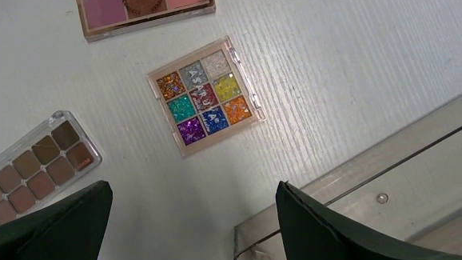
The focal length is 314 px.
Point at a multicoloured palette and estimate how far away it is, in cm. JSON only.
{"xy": [204, 96], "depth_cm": 24.2}
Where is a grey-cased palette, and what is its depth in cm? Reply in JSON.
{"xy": [26, 172], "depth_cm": 25.5}
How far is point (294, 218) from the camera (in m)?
0.122
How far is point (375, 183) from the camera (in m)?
0.240
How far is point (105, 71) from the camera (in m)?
0.250
